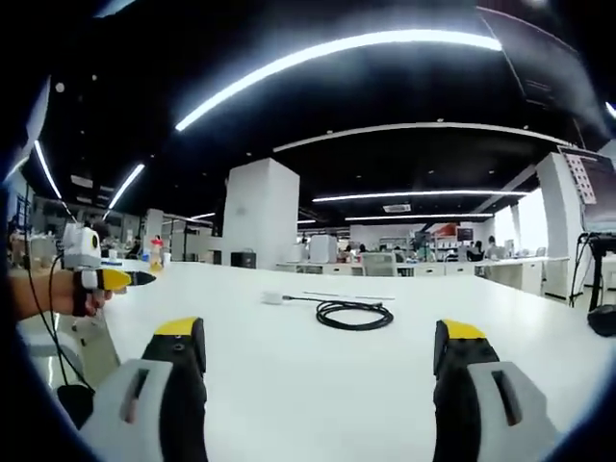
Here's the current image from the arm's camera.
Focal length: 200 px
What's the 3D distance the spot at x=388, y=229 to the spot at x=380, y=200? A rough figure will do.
~3 ft
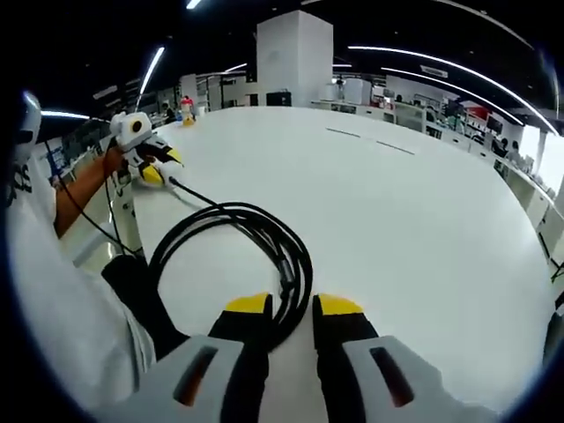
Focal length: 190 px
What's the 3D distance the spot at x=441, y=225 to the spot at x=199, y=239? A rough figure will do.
~1 ft
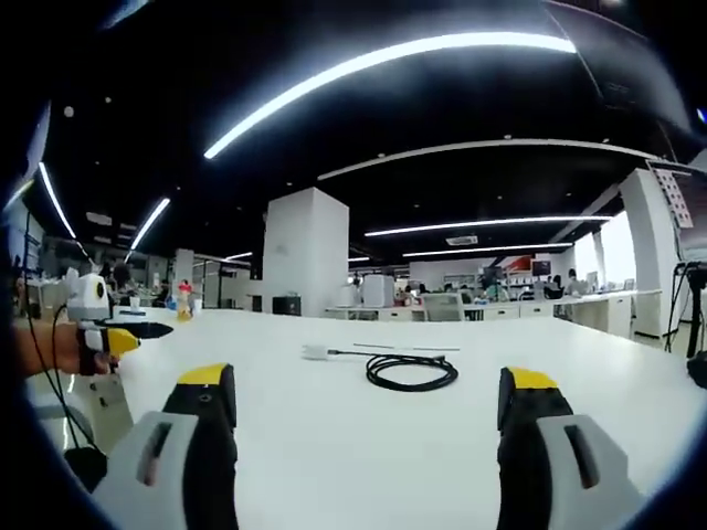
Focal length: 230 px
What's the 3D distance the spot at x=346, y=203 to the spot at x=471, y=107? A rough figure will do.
~10 ft
